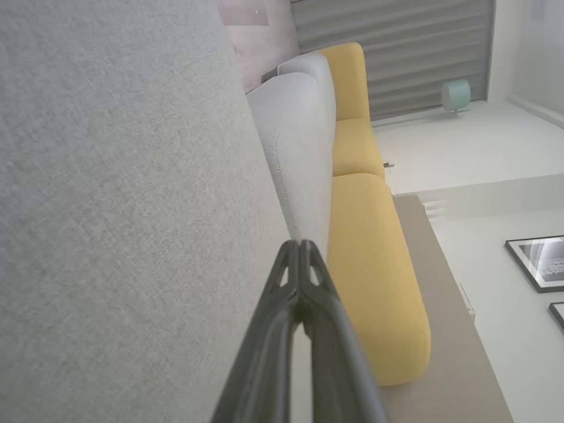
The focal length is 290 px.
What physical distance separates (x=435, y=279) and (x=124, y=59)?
4.800 feet

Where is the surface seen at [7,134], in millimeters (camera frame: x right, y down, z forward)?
(-106, -30, 113)

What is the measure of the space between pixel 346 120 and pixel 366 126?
30.8cm

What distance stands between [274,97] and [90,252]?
0.91m

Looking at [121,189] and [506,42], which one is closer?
[121,189]

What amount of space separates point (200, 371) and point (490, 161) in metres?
2.60

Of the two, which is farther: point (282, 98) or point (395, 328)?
point (282, 98)

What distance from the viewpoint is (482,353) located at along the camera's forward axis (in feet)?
3.17

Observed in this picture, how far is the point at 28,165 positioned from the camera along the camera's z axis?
118 millimetres

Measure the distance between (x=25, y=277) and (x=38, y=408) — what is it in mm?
53

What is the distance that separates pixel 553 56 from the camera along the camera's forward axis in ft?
8.20

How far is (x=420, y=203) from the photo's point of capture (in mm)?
1887

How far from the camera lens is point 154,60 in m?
0.20

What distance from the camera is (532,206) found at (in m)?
1.91

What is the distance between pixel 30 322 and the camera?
113mm

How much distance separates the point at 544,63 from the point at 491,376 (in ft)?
10.61

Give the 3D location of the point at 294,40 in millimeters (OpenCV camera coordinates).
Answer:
(129, -1791, 3063)

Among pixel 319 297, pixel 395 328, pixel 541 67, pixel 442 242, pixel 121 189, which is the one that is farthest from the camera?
pixel 541 67

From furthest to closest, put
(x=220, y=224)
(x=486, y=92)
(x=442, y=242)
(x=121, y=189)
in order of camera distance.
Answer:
(x=486, y=92) > (x=442, y=242) > (x=220, y=224) > (x=121, y=189)

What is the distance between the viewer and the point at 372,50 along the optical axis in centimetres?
329.9

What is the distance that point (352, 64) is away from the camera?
103.20 inches

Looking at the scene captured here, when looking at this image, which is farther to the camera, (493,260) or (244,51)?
(493,260)

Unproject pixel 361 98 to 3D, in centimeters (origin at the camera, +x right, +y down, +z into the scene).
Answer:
(74.6, -106.6, 271.2)
